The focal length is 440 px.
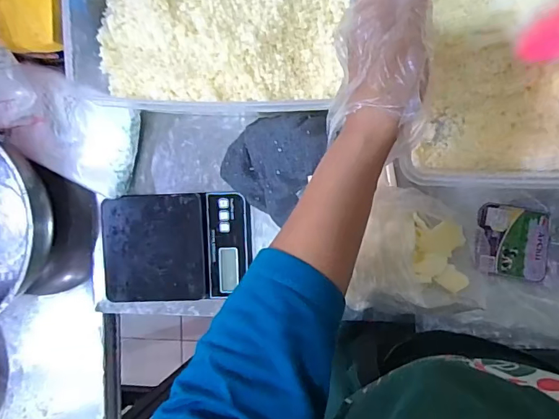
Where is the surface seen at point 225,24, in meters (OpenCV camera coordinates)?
(-0.053, -0.186, 0.452)

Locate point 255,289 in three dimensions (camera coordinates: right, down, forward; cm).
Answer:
(-1.4, 5.3, 29.7)

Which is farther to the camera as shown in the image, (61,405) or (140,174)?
(61,405)

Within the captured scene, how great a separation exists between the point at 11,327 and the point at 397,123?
624mm

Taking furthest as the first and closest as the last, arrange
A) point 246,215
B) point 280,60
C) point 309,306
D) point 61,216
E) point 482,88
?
point 61,216 → point 246,215 → point 280,60 → point 482,88 → point 309,306

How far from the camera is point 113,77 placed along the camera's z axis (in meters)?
0.503

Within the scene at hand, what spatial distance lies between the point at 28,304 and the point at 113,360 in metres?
0.145

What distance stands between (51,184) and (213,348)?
452mm

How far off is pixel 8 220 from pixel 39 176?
10.5cm

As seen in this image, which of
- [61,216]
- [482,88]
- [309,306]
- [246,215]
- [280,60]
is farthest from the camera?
[61,216]

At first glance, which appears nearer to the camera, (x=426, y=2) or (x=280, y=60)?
(x=426, y=2)

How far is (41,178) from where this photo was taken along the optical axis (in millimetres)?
627

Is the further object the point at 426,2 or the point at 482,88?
the point at 482,88

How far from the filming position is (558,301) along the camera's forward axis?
1.464 ft

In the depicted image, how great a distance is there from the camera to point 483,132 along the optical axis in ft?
1.334

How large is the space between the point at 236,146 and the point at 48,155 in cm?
25.6

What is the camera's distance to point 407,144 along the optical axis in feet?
1.103

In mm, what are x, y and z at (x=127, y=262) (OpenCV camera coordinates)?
(-180, 64, 569)

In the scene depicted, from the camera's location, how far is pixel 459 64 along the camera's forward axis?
390 mm

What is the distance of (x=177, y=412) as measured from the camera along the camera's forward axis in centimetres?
27.7

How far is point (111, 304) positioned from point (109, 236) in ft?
0.329

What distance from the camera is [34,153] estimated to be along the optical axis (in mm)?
630

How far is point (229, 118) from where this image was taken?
0.556 meters
